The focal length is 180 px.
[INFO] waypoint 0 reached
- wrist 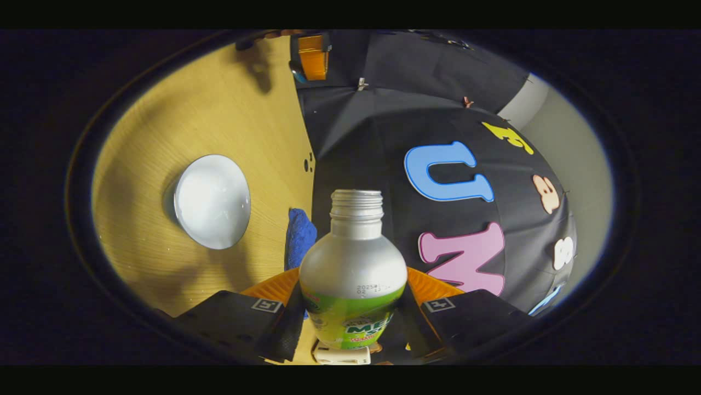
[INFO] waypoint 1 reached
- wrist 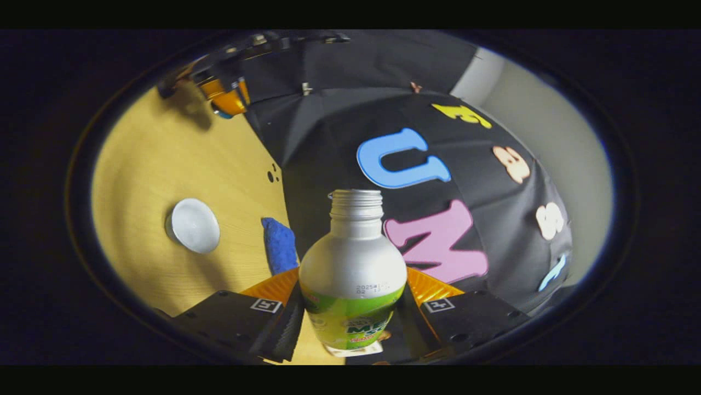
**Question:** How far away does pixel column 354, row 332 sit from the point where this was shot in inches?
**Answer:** 3.3

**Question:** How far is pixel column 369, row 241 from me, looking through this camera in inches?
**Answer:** 3.6

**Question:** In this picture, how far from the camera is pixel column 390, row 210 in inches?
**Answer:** 21.6

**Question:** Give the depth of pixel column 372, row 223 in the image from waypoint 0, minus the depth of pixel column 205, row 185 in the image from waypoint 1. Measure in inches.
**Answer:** -4.2

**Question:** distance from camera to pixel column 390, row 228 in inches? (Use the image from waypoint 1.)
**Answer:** 20.9

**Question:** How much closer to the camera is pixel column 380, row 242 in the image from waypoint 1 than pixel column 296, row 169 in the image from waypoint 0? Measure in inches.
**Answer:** 12.0

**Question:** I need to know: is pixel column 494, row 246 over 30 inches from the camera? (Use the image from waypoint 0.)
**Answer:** No.

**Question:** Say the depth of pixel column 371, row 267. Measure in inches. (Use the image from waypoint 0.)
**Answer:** 3.3

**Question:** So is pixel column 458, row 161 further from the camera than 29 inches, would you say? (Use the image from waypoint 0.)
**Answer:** No.

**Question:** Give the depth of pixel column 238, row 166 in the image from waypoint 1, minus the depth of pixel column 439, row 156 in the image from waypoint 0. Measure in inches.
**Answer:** -8.2

